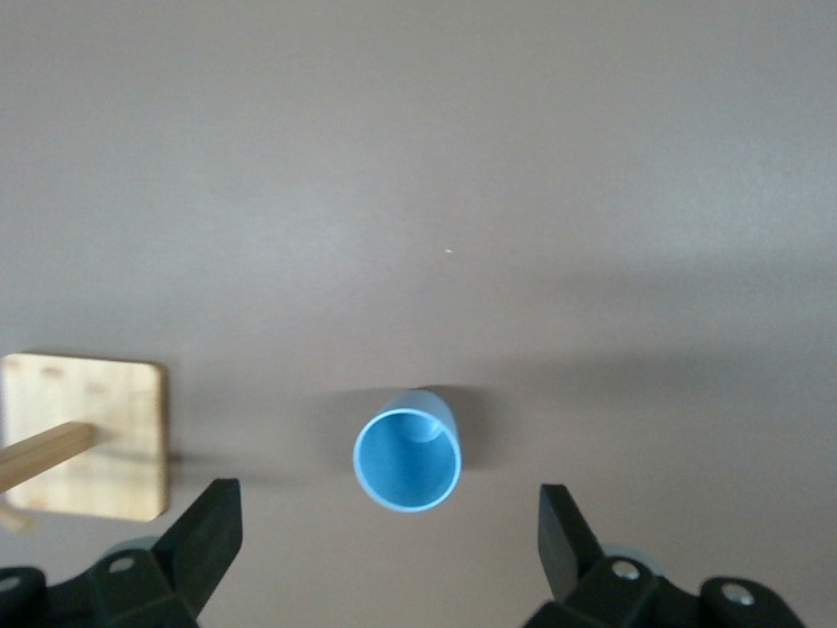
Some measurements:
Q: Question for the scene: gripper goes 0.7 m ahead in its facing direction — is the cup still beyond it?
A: No
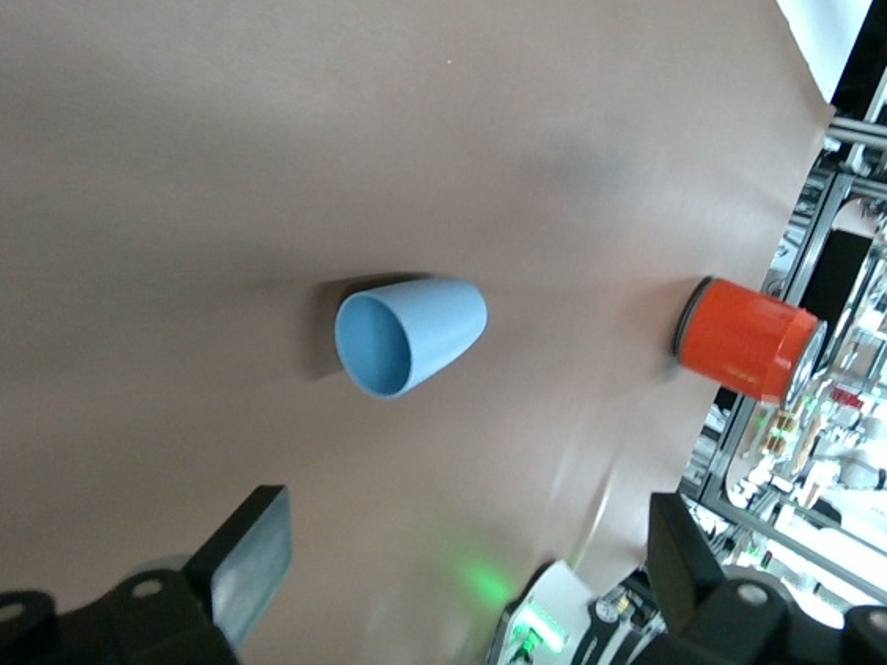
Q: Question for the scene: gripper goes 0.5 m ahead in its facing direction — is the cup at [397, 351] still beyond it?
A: No
